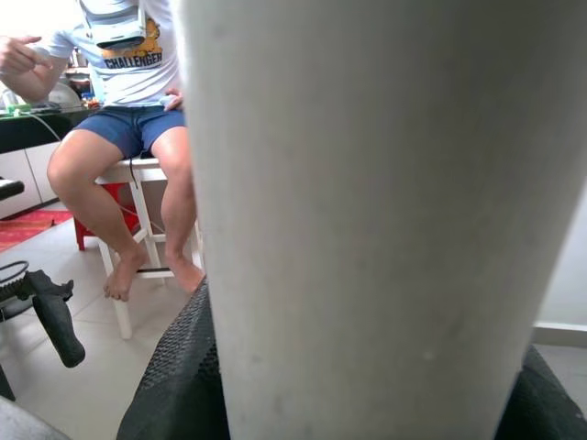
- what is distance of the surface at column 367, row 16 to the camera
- Estimated at 4.2 centimetres.
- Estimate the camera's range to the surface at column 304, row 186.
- About 5.1 centimetres.
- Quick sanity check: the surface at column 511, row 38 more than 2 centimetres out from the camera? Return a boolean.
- true
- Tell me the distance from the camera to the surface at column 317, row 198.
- Depth: 5.1 centimetres.
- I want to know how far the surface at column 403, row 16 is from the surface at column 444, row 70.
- 0.8 centimetres
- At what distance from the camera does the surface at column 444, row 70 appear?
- About 4.4 centimetres.
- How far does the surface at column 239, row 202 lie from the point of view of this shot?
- It's roughly 5.4 centimetres from the lens.
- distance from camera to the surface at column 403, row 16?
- That's 4.2 centimetres.
